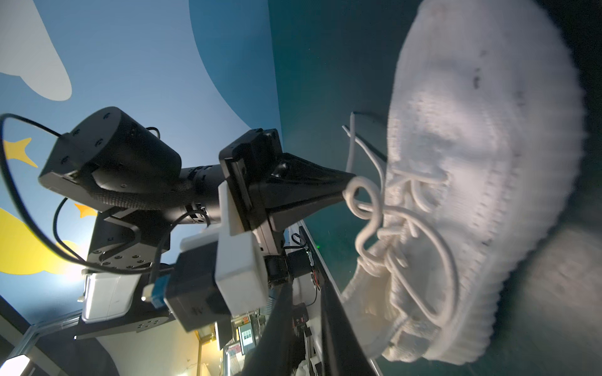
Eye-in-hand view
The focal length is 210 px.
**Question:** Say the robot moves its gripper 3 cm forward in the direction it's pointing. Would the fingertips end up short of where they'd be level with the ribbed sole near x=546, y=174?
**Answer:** nope

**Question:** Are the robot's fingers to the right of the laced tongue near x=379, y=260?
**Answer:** nope

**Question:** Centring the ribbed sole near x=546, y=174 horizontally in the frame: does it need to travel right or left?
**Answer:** left

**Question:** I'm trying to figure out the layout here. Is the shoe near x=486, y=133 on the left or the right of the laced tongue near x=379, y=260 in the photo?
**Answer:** right

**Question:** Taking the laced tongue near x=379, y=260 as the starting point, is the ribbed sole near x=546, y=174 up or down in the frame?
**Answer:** up

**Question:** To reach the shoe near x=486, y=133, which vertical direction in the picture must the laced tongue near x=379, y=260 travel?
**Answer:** up

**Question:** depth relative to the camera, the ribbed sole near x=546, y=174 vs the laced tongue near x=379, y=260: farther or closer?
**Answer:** closer

